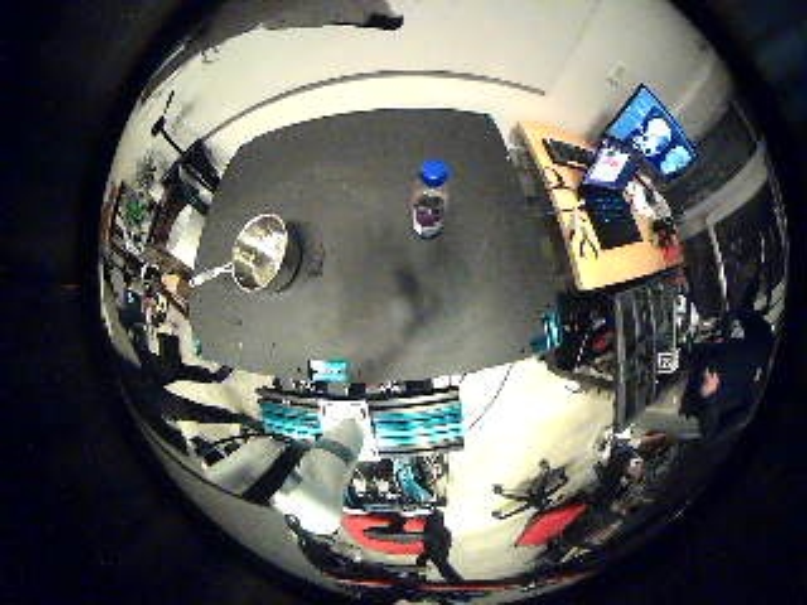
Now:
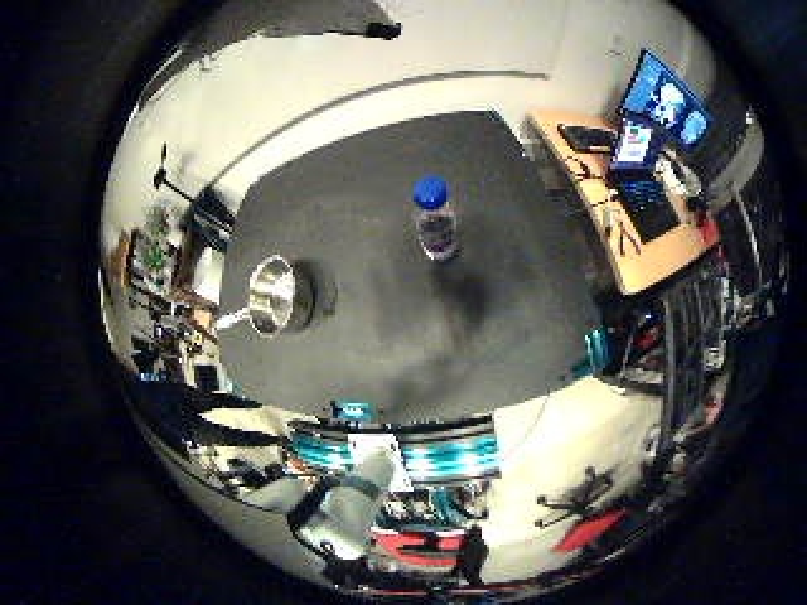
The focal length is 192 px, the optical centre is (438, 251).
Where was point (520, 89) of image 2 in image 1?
[515, 99]
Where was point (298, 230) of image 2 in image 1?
[288, 194]
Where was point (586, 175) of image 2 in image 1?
[560, 184]
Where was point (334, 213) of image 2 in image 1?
[327, 182]
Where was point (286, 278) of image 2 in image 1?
[273, 236]
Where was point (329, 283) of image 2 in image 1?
[316, 246]
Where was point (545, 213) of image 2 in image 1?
[519, 210]
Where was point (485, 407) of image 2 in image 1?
[453, 370]
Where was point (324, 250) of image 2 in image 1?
[313, 216]
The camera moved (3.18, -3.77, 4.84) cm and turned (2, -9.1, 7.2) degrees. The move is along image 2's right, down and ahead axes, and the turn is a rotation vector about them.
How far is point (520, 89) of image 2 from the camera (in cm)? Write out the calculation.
In image 1: (515, 99)
Lens distortion: too large to triangulate
Depth ≈ 54.8 cm
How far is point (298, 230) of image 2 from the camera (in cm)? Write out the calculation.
In image 1: (288, 194)
Lens distortion: too large to triangulate
Depth ≈ 48.8 cm
